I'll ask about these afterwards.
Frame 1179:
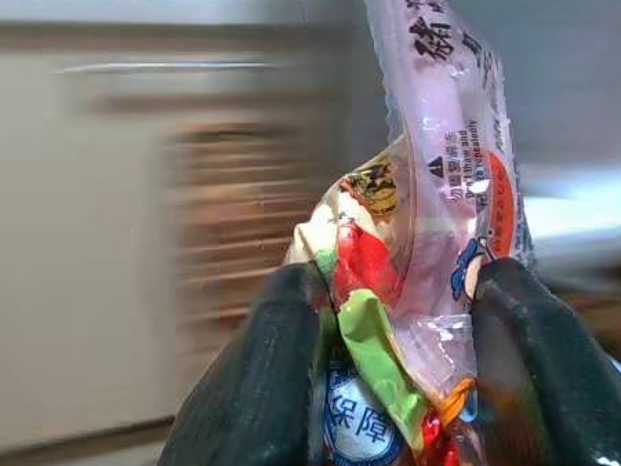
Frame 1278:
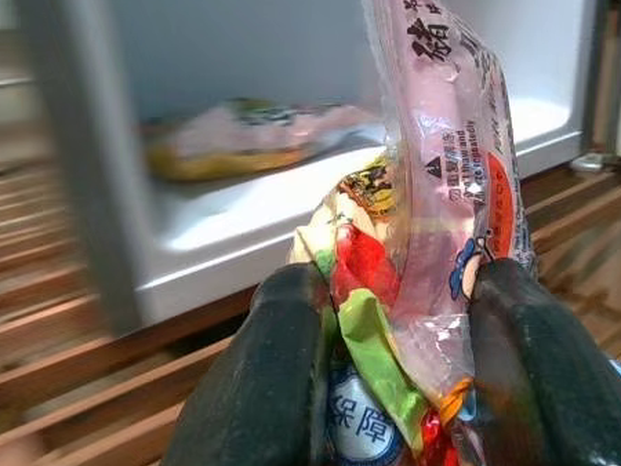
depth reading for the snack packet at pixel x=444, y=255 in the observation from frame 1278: 9 centimeters
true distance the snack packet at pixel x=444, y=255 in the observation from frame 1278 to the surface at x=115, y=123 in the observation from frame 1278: 23 centimeters
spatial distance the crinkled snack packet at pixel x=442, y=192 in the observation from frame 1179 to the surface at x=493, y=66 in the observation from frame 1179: 3 centimeters
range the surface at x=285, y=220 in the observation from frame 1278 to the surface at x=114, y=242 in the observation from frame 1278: 10 centimeters
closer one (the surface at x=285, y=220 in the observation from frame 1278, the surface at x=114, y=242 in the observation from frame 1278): the surface at x=114, y=242 in the observation from frame 1278
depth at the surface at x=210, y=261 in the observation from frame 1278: 33 centimeters
